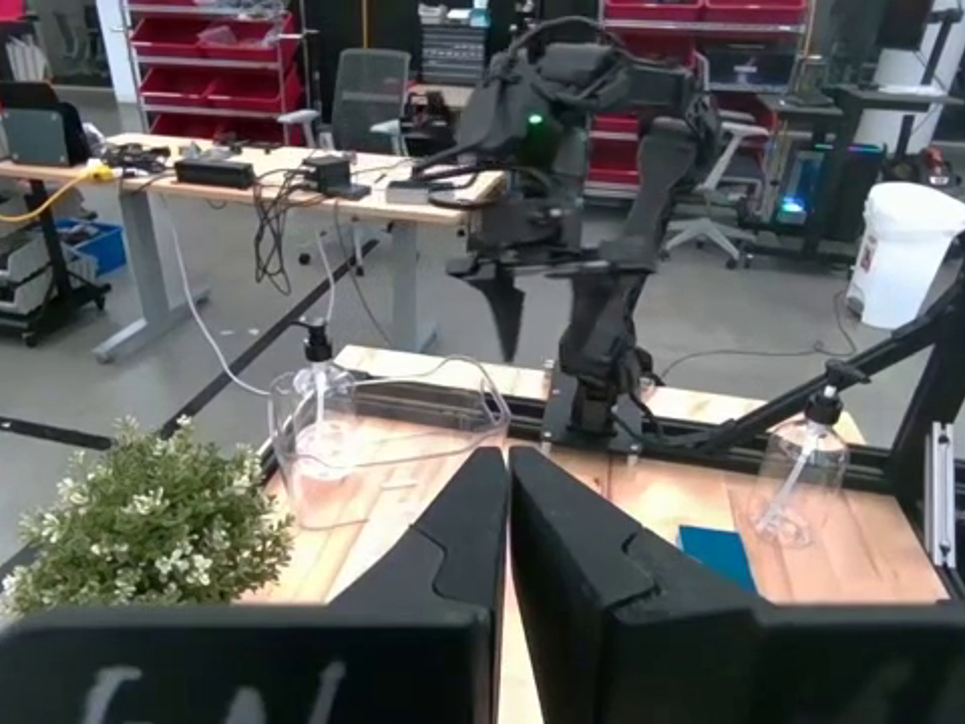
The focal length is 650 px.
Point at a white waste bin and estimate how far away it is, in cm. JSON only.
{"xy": [915, 218], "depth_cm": 285.7}
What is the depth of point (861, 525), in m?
0.717
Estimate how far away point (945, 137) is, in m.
3.922
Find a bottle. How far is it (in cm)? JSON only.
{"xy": [809, 453], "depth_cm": 66.1}
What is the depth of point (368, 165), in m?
2.376
